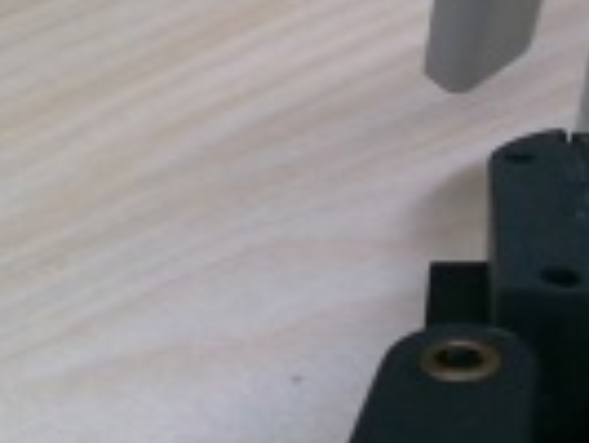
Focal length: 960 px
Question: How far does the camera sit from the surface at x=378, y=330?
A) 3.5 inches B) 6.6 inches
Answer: B

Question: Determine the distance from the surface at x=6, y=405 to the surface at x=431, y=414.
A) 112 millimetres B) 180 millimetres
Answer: A

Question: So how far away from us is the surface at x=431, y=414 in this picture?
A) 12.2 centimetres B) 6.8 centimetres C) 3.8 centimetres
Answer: B

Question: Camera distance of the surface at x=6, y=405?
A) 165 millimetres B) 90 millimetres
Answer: A

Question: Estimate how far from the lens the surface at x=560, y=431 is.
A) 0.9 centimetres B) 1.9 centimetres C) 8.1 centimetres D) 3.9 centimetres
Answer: C

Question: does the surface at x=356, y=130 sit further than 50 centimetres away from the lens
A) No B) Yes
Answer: A

